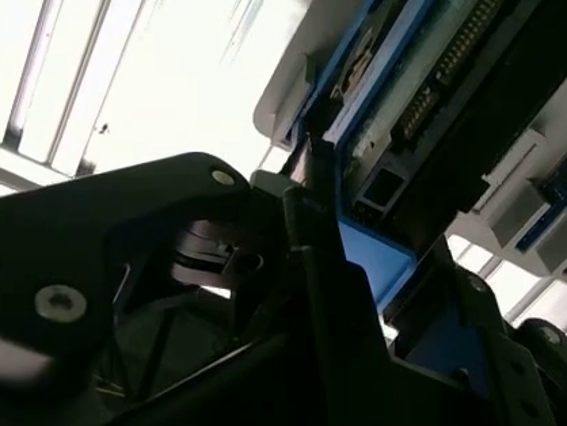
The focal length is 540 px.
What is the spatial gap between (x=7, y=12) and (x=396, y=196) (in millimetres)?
231

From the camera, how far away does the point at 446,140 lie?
0.12 m

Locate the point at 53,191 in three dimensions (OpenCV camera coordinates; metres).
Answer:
(-0.037, -0.003, 0.089)

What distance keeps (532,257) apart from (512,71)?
235 mm

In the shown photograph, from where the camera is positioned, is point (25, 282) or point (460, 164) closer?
point (25, 282)

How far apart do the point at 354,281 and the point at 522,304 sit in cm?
29.2

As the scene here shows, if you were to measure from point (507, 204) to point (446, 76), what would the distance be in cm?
19.7

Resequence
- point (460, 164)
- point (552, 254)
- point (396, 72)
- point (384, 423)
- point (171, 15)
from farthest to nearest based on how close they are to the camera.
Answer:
point (552, 254) → point (171, 15) → point (396, 72) → point (460, 164) → point (384, 423)

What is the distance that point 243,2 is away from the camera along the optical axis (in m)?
0.26

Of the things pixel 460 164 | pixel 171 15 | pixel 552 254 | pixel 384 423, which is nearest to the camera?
pixel 384 423

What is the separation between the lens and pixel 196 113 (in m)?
0.29

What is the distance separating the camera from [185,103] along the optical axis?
0.29 m

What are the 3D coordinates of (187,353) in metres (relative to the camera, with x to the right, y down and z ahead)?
(-0.242, 0.359, 1.389)

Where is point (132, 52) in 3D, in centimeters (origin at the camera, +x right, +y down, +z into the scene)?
(-7.4, -8.0, 27.4)

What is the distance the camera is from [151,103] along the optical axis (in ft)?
0.94

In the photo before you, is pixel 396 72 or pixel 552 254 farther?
pixel 552 254

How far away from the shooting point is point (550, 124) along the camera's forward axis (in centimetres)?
26.9

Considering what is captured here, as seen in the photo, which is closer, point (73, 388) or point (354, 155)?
point (73, 388)

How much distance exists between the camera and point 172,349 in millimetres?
1371

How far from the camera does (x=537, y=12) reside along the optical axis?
0.10 metres

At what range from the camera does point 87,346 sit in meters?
0.07

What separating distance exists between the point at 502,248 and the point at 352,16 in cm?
14.5
